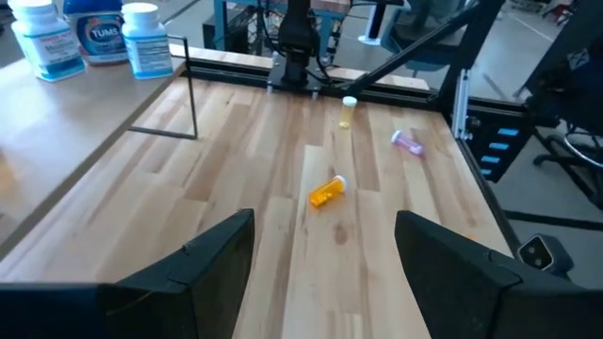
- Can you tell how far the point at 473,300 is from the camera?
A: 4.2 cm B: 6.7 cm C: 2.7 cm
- B
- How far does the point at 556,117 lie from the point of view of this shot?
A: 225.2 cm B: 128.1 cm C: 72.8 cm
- C
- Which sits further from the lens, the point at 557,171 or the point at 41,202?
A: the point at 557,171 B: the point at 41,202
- A
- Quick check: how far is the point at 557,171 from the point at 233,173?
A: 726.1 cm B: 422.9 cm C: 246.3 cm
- C
